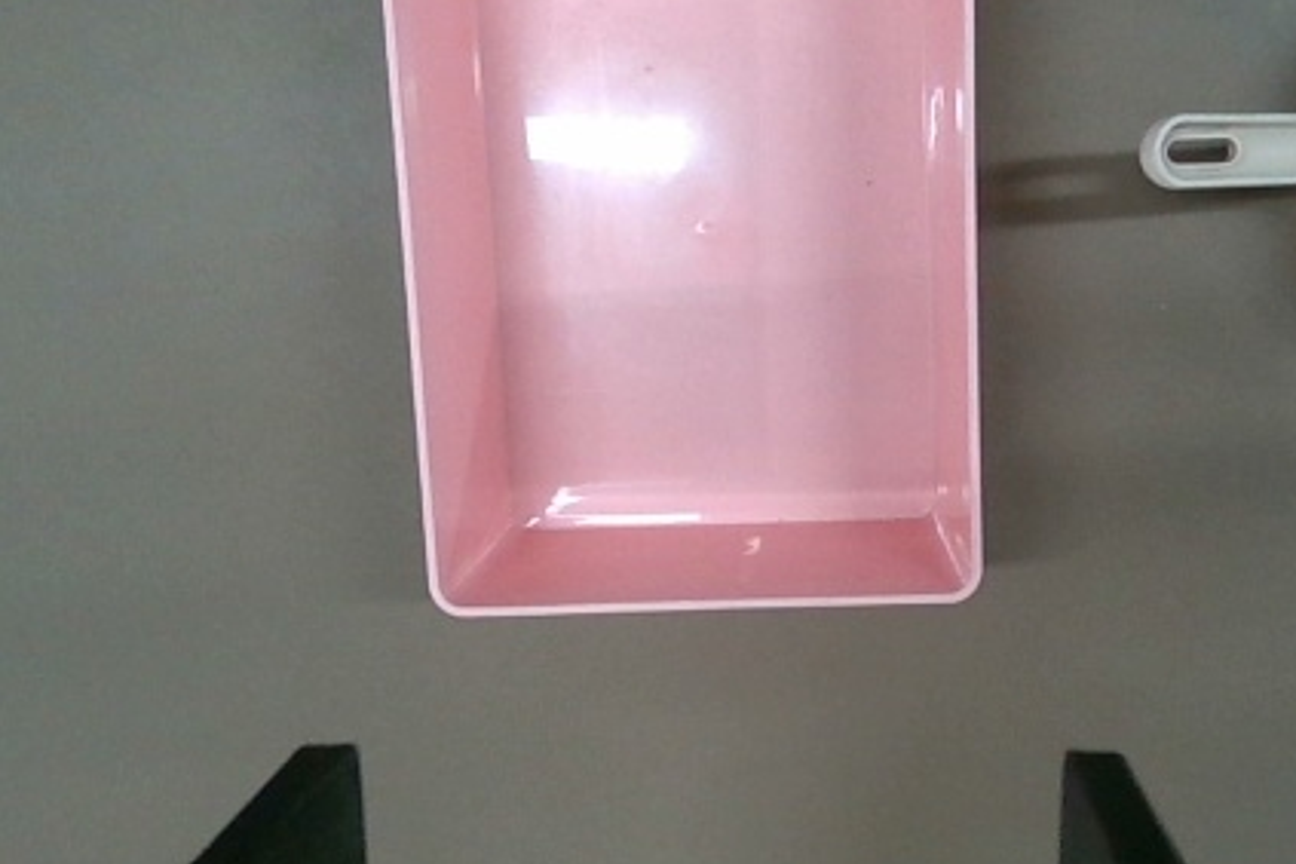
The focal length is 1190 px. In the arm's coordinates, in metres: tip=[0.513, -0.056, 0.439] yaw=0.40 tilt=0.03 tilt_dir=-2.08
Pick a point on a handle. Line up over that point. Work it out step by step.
Handle: at (1251, 160)
Going straight down, the gripper lands at: (789, 401)
Error right in the picture ≈ 0.208 m
Error up in the picture ≈ 0.113 m
Picture right, in the arm's axes = (cos(yaw), sin(yaw)) = (cos(0.40), sin(0.40)) = (0.921, 0.389)
Picture up, in the arm's axes = (-sin(yaw), cos(yaw)) = (-0.389, 0.921)
Move = error right · picture right + error up · picture up = 0.208 · (0.921, 0.389) + 0.113 · (-0.389, 0.921) = (0.148, 0.185) m
Goal = tip + move = (0.513, -0.056) + (0.148, 0.185) = (0.661, 0.129) m
Distance to move = √(0.148² + 0.185²) = 0.237 m
Already lined up (within 0.02 m)? 0.237 ≥ 0.02, so no
